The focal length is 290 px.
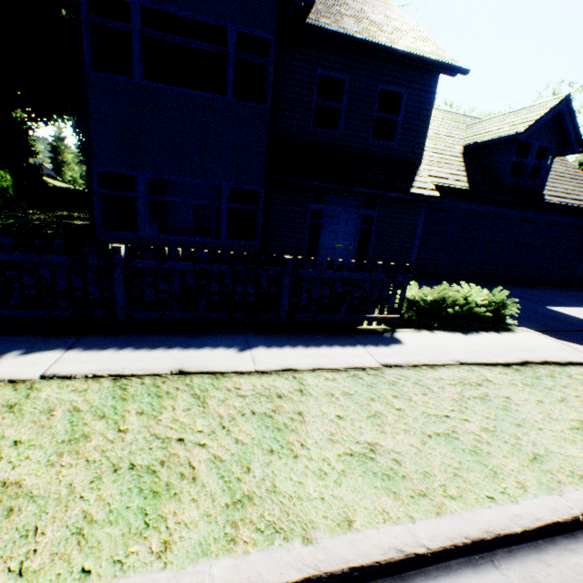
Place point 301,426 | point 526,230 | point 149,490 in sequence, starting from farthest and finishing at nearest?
point 526,230 > point 301,426 > point 149,490

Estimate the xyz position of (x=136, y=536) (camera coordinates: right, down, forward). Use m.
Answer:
(-0.91, 1.43, 1.70)

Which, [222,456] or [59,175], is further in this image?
[59,175]

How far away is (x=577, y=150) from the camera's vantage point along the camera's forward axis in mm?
11070

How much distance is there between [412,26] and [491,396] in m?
13.9

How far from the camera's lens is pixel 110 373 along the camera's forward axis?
10.5ft

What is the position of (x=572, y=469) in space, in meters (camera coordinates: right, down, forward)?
(2.47, 1.57, 2.57)

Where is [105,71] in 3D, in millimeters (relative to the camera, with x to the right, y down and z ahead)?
(-4304, -5082, 6734)

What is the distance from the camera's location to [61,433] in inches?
93.0

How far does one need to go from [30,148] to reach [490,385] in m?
38.0

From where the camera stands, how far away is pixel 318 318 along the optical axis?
17.2 ft

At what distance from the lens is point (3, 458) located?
6.86 ft

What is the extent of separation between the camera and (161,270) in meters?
4.42

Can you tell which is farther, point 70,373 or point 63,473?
point 70,373

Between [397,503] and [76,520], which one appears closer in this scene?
[76,520]

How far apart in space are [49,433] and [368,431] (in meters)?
2.71

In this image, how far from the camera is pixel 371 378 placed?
3.69 m

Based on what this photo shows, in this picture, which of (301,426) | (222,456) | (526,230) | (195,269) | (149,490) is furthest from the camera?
(526,230)

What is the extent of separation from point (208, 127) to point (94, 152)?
2.72 m

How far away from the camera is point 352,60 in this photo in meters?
8.66

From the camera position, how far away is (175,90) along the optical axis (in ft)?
22.6

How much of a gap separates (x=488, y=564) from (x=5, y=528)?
294cm

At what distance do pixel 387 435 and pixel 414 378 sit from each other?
1308mm
